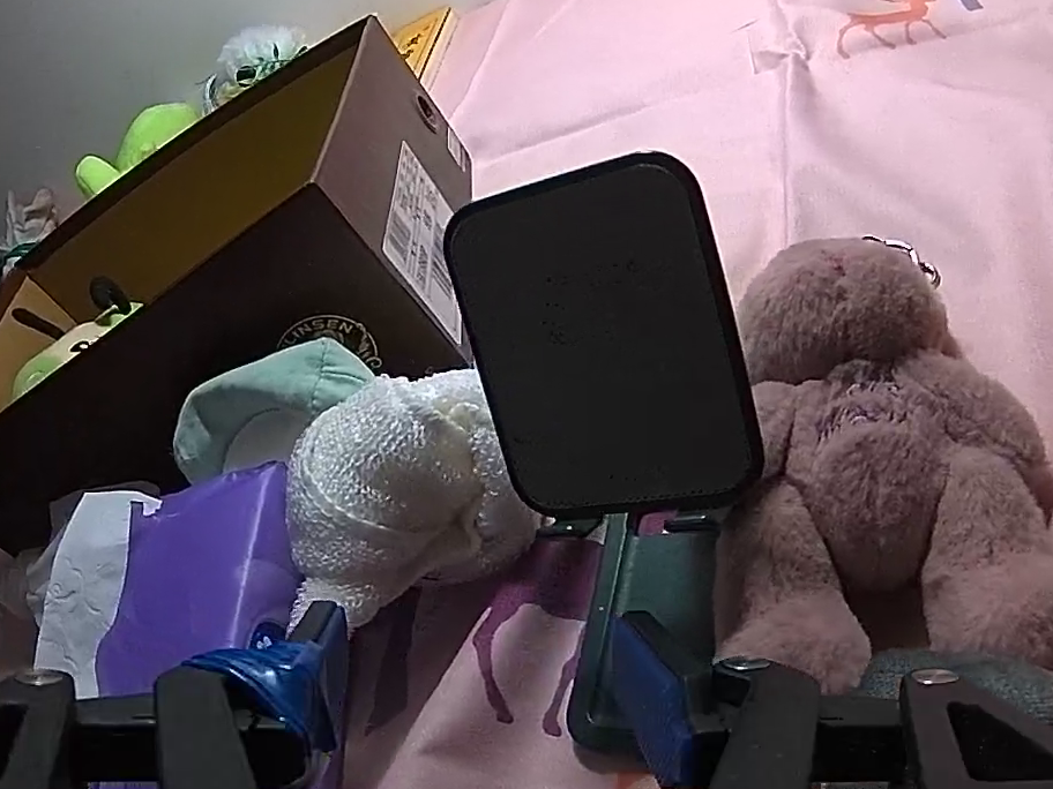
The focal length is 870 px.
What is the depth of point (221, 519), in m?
0.294
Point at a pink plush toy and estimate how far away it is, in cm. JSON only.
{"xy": [902, 466], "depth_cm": 19.7}
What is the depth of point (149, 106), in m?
0.832
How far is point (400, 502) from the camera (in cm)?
26.4
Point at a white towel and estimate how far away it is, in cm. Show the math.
Location: (402, 491)
Edges: (346, 401), (420, 581)
Span in pixels = √((420 - 346)² + (581 - 401)²) = 195 px
Actual span ≈ 6.2 cm
Distance = focal length × actual span / span in pixels = 870 × 6.2 / 195 = 27.7 cm
